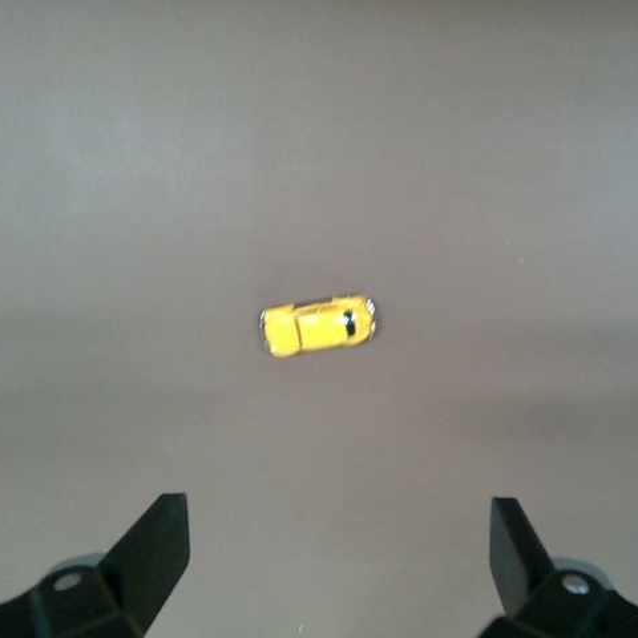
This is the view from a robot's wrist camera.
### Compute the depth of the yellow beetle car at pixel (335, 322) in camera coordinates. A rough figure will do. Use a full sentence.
Seen from the camera, the yellow beetle car at pixel (335, 322) lies at a depth of 48 cm.

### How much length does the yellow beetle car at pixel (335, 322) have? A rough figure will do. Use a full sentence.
Lengthwise, the yellow beetle car at pixel (335, 322) comes in at around 11 cm.

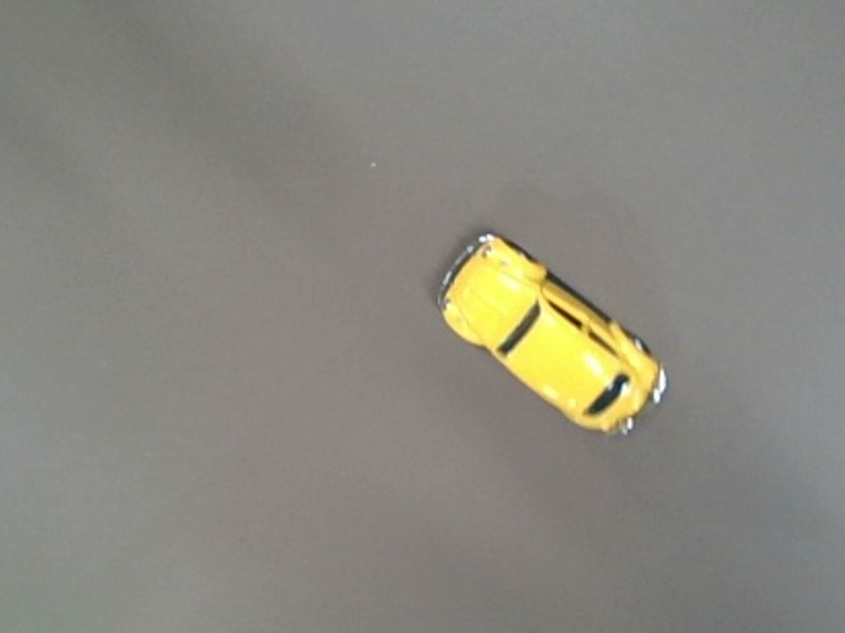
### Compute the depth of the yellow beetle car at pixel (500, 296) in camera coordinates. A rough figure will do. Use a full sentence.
Seen from the camera, the yellow beetle car at pixel (500, 296) lies at a depth of 35 cm.

